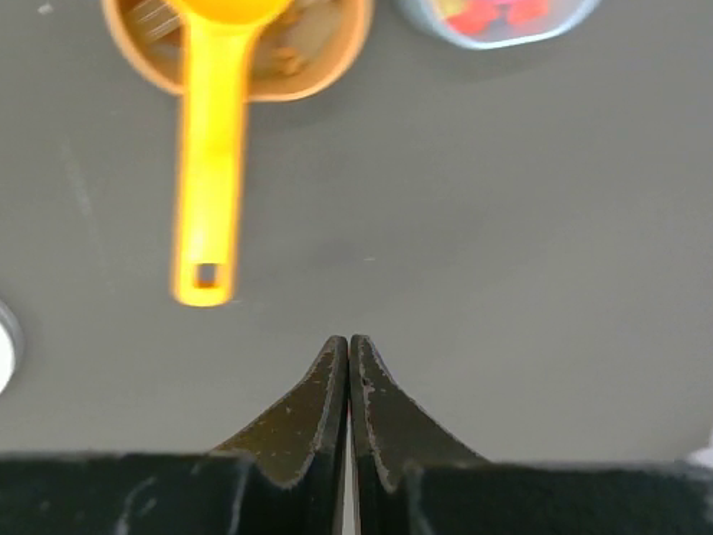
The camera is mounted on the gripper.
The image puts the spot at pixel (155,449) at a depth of 358 mm.
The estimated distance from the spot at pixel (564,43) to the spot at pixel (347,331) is 217 mm.
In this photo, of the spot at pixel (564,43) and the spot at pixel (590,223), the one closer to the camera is the spot at pixel (564,43).
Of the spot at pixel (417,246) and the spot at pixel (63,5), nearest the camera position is the spot at pixel (63,5).
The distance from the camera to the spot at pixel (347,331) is 366 mm.
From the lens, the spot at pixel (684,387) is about 537 mm away.
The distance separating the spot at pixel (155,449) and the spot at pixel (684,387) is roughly 481 mm.
